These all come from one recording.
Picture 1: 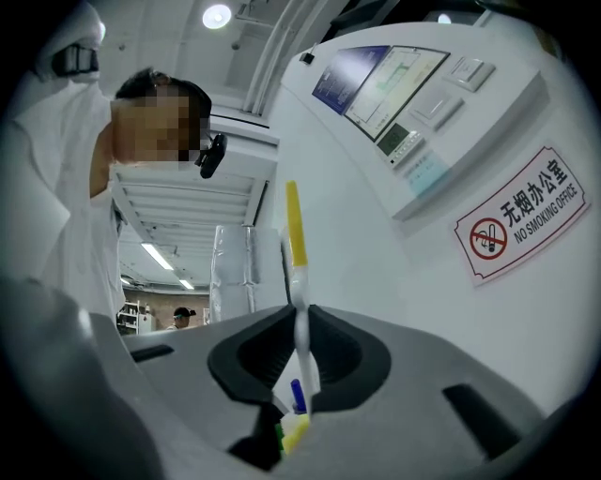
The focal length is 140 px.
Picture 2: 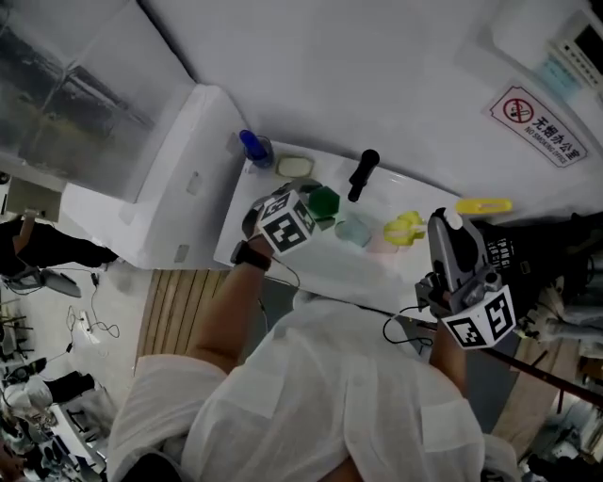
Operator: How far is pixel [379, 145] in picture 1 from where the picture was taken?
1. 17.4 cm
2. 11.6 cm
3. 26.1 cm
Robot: 3
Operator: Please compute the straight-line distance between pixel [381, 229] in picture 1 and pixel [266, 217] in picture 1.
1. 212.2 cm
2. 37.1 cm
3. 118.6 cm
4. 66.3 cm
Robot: 3
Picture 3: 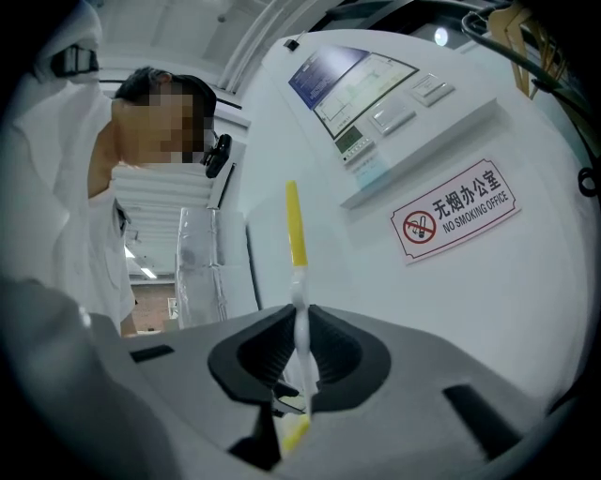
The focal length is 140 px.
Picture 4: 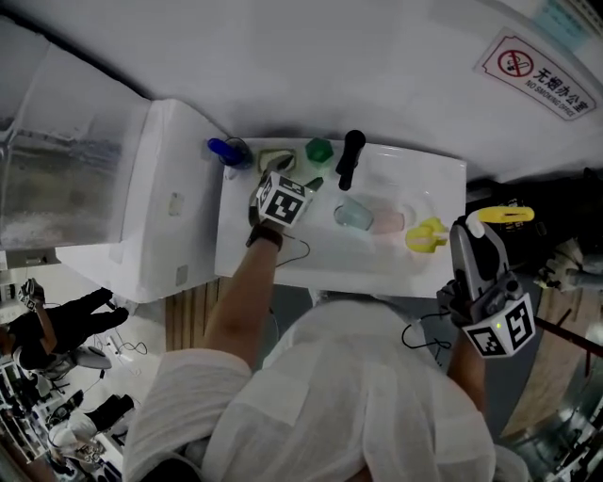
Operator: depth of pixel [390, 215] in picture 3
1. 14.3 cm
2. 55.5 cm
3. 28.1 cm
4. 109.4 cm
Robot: 3
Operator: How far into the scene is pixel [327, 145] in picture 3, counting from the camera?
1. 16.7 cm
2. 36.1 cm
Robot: 2
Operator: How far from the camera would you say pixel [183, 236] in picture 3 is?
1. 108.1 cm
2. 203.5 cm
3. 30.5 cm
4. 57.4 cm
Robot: 4
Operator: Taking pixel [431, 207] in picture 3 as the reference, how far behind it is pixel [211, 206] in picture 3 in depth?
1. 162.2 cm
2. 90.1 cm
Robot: 1
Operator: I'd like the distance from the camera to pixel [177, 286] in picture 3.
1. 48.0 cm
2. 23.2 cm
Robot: 1
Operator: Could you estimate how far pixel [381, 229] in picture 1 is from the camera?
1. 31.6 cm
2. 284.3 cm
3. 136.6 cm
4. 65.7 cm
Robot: 1
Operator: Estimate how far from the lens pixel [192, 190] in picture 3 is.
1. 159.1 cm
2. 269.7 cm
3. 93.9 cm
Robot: 1
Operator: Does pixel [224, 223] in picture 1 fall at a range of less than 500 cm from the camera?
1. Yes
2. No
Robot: 1
